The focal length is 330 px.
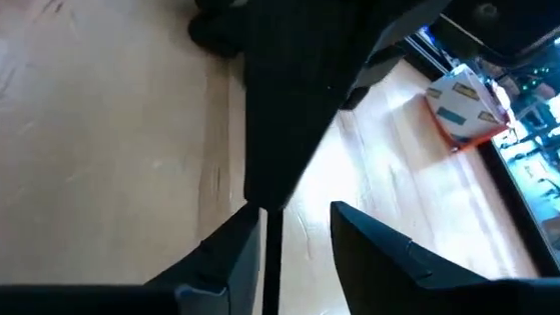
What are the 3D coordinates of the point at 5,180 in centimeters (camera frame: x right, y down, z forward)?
(-7.7, 0.6, 8.9)

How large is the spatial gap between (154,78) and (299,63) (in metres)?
0.083

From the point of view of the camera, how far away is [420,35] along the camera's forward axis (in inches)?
16.57

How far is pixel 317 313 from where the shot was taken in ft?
0.459

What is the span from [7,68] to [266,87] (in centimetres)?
8.7

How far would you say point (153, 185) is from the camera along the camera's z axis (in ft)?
0.384

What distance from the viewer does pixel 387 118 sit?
11.00 inches

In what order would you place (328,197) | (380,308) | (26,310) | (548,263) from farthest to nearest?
(548,263)
(328,197)
(380,308)
(26,310)

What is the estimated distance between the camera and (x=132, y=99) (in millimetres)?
127

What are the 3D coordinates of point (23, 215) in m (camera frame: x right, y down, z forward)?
(-0.071, 0.016, 0.089)

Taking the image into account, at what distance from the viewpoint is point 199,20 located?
17.0 cm

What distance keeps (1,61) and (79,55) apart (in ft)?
0.079

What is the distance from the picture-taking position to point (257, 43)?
3.19 inches

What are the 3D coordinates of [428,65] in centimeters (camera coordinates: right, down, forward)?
(19.2, -11.9, 42.4)

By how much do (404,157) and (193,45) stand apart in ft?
0.618

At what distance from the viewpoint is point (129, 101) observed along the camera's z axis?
12.6 centimetres

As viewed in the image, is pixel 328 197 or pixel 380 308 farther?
pixel 328 197

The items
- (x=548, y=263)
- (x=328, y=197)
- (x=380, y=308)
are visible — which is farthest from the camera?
(x=548, y=263)

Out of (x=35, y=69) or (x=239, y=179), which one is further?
(x=239, y=179)

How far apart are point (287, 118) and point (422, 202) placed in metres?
0.208

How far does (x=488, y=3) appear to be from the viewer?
13.2 centimetres

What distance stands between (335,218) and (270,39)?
0.054 m

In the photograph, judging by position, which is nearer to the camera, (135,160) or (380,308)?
(380,308)
